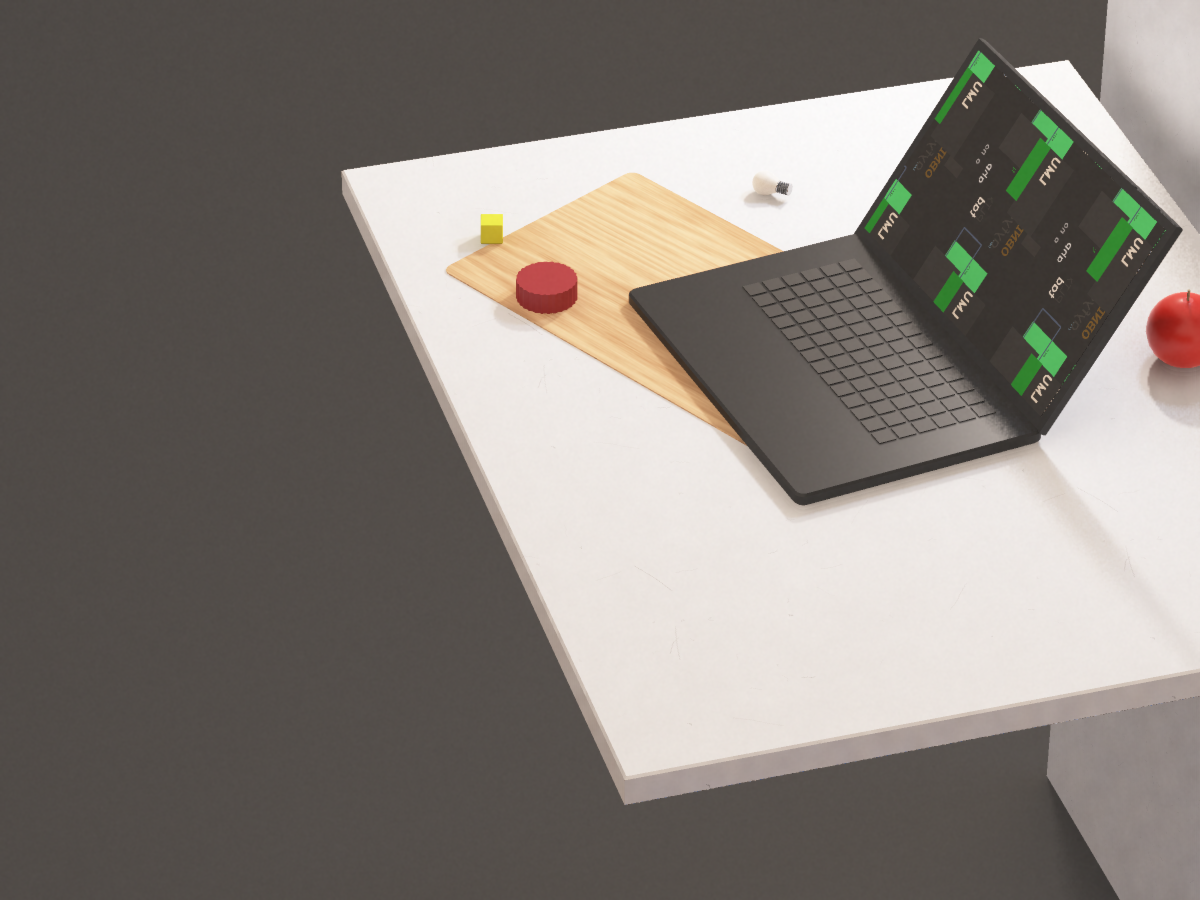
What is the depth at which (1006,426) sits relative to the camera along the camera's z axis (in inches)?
143.73

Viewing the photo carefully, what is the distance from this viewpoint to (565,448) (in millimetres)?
3647

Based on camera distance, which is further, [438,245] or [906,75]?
[906,75]

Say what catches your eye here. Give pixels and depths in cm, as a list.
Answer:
- cap [546, 287]: 381.0 cm
- block [491, 228]: 389.4 cm

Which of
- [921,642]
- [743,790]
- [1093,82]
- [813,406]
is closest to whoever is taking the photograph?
[921,642]

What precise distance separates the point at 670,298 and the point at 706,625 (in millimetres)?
453

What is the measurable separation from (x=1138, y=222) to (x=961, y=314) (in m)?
0.21

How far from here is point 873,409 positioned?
12.044ft

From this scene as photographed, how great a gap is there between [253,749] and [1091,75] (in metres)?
1.80

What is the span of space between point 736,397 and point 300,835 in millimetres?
1148

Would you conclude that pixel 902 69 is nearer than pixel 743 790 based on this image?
No

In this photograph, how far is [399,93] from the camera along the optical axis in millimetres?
5909

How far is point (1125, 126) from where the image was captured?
4.17 meters

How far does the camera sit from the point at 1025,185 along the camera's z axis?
147.19 inches

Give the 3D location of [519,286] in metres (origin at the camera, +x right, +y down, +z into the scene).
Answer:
(-0.071, -0.144, 3.811)

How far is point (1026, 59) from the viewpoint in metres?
5.99

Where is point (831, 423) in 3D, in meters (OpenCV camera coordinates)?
(0.196, -0.022, 3.654)

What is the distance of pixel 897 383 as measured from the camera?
12.148 ft
